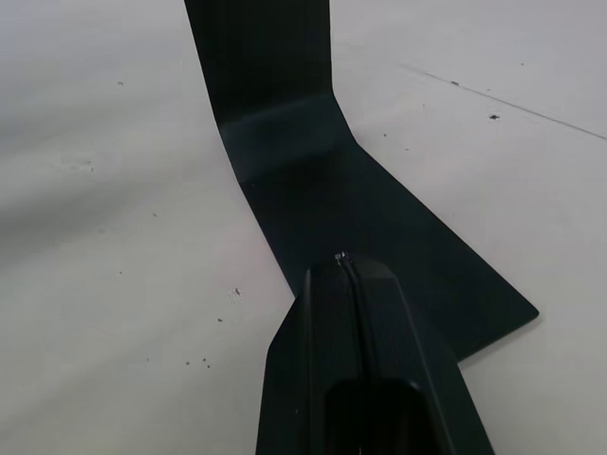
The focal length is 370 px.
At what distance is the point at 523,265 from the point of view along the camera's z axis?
0.111 m

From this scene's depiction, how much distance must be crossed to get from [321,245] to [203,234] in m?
0.041

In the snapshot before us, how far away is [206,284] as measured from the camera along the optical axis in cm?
11.2

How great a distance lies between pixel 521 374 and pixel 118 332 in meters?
0.104

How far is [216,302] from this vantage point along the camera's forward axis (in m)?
0.107

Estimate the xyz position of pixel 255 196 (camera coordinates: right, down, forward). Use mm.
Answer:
(-17, -11, 136)

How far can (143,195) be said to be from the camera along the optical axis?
14.3 cm

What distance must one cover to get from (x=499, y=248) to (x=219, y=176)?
0.343 ft

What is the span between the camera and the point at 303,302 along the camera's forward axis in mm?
76

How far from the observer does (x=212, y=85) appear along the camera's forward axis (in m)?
0.131

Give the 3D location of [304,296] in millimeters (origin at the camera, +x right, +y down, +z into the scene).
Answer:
(0, 14, 77)

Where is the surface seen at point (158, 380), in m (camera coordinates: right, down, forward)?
(-0.036, 0.038, 0.091)

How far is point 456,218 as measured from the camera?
12.7 centimetres

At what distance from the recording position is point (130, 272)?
0.381 ft

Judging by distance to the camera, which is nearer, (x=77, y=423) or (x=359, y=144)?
(x=77, y=423)

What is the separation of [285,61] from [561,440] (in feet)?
0.443

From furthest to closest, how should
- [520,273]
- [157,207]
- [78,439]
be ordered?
1. [157,207]
2. [520,273]
3. [78,439]

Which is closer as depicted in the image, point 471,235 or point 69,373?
point 69,373

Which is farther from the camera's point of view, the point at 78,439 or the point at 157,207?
the point at 157,207

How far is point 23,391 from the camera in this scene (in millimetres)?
91

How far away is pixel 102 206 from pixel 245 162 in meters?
0.056

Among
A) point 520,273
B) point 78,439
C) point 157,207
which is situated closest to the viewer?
point 78,439

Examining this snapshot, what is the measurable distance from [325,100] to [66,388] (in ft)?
0.425
